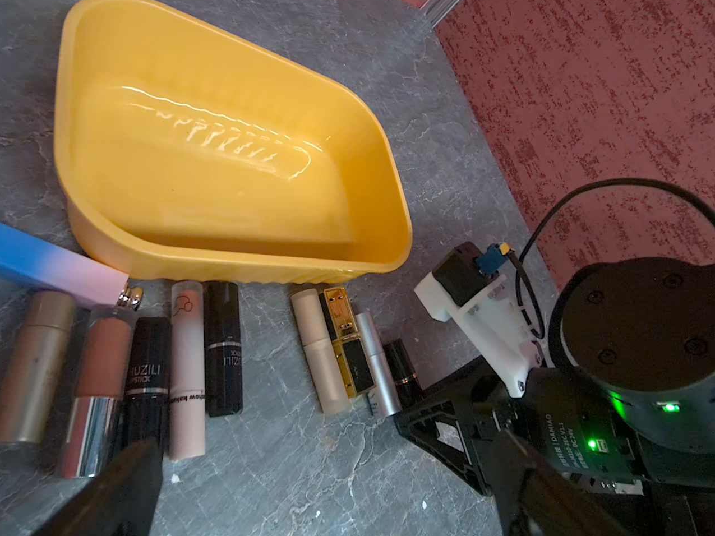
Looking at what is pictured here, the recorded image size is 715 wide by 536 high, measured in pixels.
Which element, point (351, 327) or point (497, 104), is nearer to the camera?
point (351, 327)

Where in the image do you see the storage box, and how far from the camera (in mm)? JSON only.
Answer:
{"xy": [222, 156], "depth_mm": 292}

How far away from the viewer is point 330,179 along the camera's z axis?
1.199ft

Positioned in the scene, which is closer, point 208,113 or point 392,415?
point 208,113

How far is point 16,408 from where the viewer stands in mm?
156

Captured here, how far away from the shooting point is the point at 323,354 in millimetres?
278

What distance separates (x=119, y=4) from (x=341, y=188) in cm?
21.5

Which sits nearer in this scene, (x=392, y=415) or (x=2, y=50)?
(x=2, y=50)

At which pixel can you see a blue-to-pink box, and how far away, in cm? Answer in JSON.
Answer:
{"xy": [42, 260], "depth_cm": 17.7}

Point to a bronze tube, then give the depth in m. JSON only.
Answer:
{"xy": [33, 365], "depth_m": 0.164}

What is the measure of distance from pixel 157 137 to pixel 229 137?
0.059 meters

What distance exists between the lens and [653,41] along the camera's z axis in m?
0.582

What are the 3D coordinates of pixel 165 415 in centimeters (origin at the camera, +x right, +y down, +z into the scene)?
(-10.3, 7.3, 19.8)

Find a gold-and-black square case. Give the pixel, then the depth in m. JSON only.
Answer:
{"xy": [347, 341], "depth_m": 0.289}

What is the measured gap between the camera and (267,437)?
0.248 m

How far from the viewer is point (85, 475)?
16.5cm

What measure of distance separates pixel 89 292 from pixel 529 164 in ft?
2.385

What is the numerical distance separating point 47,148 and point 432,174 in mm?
425

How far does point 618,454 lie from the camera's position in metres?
0.216

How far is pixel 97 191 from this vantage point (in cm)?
22.0

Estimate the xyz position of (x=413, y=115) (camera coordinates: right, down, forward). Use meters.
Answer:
(0.079, -0.209, 0.547)
